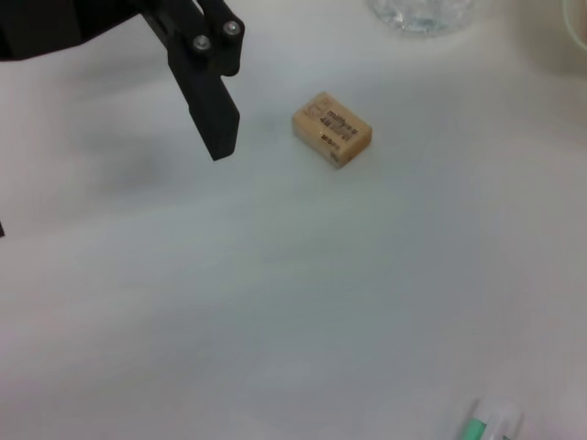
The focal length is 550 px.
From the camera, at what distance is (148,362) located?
219 millimetres

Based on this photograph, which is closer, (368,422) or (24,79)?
(368,422)

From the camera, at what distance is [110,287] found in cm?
23.5

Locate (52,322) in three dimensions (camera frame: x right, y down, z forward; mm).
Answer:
(-101, 41, 229)

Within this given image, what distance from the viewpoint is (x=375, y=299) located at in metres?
0.226

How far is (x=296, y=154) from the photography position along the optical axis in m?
0.261

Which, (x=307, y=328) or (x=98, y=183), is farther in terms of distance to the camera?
(x=98, y=183)

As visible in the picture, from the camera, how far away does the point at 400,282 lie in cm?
22.9

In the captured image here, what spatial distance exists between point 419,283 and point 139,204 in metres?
0.128

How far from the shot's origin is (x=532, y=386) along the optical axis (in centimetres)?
20.7

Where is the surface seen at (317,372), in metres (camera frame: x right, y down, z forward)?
(0.007, 0.058, 0.213)

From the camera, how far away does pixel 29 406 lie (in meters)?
0.213

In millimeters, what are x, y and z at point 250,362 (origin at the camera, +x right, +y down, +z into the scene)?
(-19, 55, 217)

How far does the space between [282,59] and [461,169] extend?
109mm

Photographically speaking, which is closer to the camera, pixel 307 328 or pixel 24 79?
pixel 307 328

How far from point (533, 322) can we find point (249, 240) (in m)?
0.119

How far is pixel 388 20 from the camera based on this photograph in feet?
0.973

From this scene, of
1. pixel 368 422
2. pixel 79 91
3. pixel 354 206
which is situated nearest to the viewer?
pixel 368 422

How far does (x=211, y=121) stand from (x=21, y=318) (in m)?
0.139

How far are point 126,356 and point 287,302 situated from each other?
0.067m

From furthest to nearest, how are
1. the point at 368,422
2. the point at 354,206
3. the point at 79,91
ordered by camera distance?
the point at 79,91 → the point at 354,206 → the point at 368,422

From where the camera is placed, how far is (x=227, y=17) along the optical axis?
151mm

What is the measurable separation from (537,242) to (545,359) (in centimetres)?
4.9
